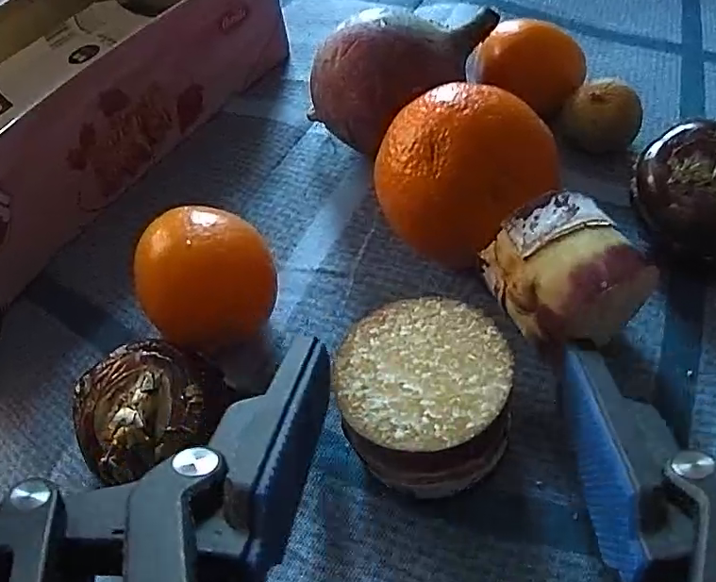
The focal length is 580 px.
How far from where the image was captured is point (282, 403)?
0.099 meters

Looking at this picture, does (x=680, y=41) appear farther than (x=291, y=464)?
Yes

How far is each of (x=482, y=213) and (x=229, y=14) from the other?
0.138 metres

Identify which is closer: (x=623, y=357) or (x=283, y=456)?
(x=283, y=456)

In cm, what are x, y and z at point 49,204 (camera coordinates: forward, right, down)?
(17.4, -10.4, -2.5)

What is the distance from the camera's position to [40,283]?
0.175 m

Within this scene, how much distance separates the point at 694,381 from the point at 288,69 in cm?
19.5

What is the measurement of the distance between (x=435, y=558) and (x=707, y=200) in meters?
0.107

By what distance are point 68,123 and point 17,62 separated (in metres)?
0.152

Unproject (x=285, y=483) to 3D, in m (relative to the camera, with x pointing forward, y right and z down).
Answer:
(0.088, -0.012, 0.031)

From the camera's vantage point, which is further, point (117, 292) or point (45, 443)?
point (117, 292)

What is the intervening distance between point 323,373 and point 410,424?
0.025 meters

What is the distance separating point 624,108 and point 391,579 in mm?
148

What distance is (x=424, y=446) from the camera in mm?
95

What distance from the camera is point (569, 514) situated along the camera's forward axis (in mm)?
110

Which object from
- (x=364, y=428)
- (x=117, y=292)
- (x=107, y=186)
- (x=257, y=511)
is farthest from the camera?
(x=107, y=186)

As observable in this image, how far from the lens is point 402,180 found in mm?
138

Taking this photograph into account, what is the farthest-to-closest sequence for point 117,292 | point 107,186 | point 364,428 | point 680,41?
point 680,41
point 107,186
point 117,292
point 364,428

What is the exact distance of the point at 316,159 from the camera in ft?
0.624

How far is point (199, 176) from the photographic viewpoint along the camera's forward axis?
0.196 meters

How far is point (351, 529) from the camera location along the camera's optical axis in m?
0.116

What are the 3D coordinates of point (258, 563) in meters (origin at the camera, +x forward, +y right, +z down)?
(0.073, -0.015, 0.038)

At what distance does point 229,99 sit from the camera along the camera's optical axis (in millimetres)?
222
